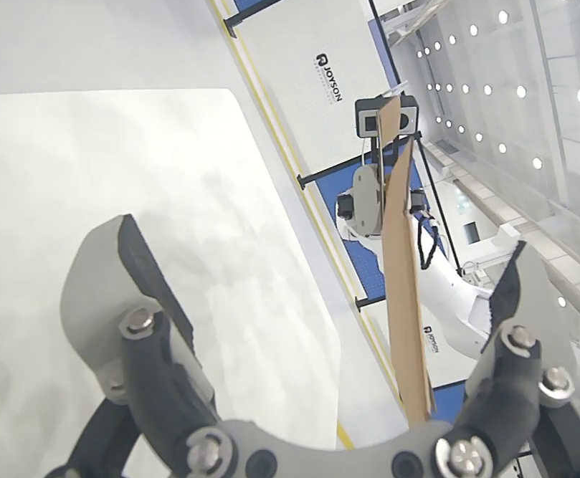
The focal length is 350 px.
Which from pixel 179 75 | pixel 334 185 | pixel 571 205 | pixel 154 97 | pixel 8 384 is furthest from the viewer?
pixel 571 205

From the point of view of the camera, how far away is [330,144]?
301.6 cm

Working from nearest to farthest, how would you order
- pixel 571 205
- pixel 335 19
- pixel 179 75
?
pixel 179 75
pixel 335 19
pixel 571 205

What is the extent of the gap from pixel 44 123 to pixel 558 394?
0.318 metres

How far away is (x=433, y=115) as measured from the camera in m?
6.873

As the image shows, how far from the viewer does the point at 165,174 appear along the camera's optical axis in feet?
1.216

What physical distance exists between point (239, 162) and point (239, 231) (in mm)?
130

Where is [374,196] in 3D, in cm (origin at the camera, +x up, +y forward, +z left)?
(4.1, 31.7, -8.0)

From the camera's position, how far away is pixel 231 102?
1.998 ft

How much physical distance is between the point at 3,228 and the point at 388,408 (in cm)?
375.6

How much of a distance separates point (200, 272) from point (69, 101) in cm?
19.0

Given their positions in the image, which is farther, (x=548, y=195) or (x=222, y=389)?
(x=548, y=195)

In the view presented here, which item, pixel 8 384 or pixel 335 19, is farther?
pixel 335 19

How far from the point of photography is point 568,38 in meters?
3.980

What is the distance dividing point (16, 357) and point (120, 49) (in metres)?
1.578

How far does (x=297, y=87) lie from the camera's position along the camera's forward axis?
2864 millimetres

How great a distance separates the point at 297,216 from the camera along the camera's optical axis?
2904 mm

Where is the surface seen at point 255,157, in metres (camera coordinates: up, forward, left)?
(0.149, 0.635, 0.062)

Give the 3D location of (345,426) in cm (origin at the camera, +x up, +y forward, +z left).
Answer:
(-126.5, 230.6, -37.5)

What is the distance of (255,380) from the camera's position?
1.341ft

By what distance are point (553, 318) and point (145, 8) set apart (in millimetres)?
2133

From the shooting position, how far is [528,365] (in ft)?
0.236

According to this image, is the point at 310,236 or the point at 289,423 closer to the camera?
the point at 289,423
